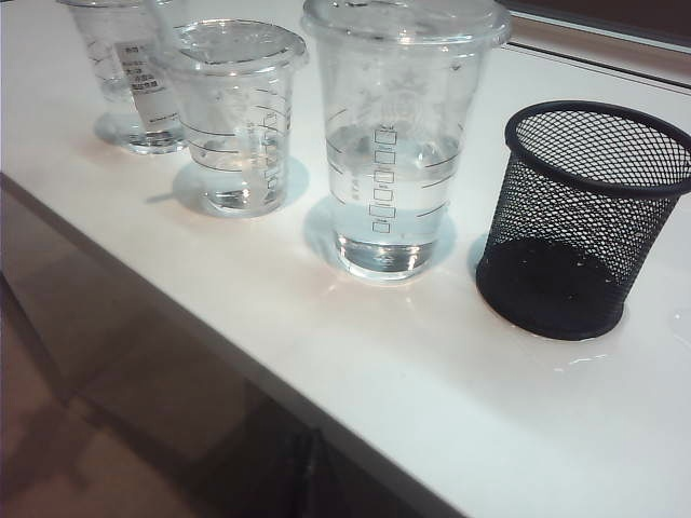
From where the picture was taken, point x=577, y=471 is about 0.210 m away.
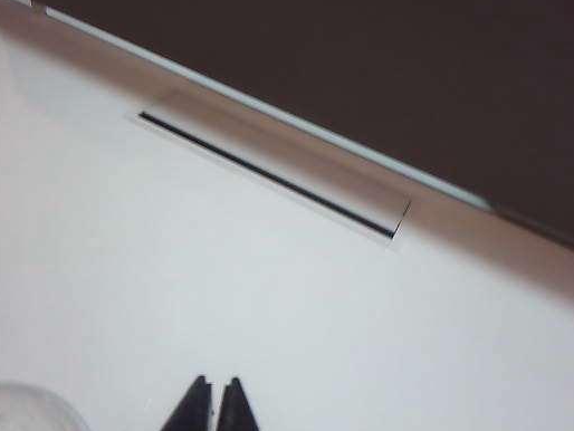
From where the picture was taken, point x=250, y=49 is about 0.691 m away.
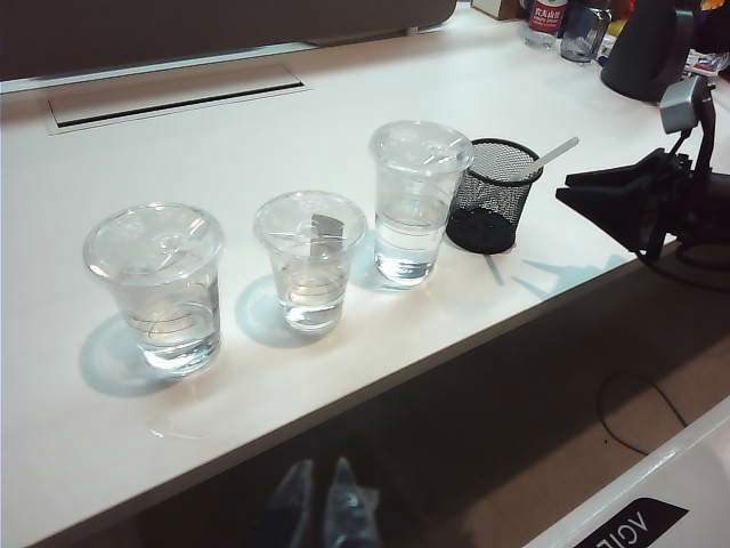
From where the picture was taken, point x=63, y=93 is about 0.785 m away.
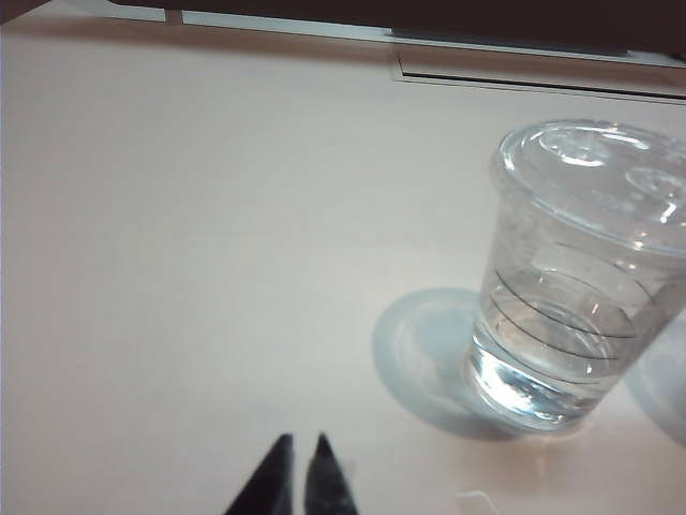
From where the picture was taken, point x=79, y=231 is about 0.323 m away.
